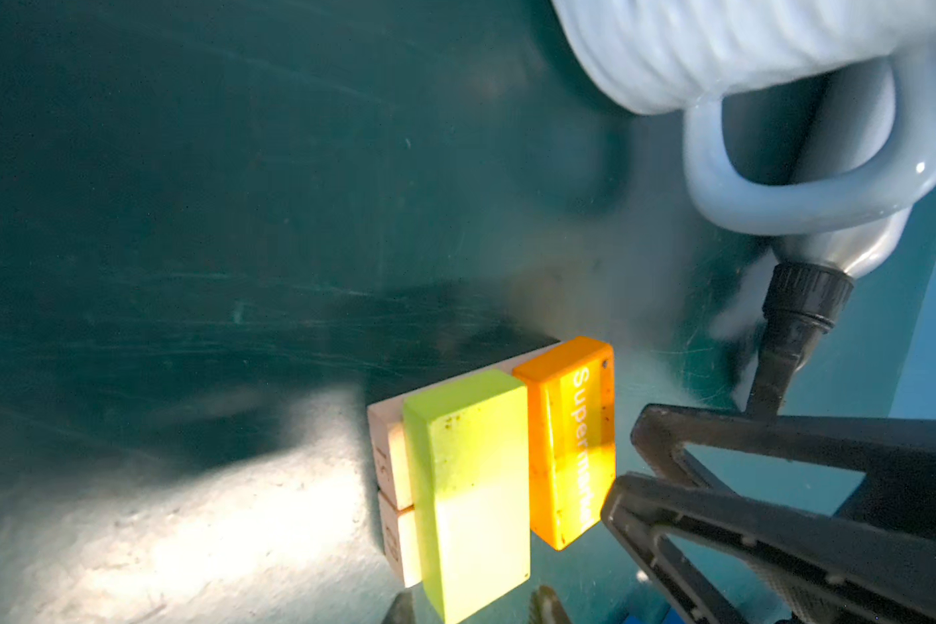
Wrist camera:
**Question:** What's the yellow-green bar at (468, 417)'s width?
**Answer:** 32 millimeters

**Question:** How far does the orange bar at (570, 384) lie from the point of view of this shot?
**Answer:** 125 millimeters

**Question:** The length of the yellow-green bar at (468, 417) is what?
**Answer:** 61 millimeters

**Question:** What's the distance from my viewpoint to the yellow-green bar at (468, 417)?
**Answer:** 110 millimeters

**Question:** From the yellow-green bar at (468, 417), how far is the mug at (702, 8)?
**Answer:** 99 millimeters

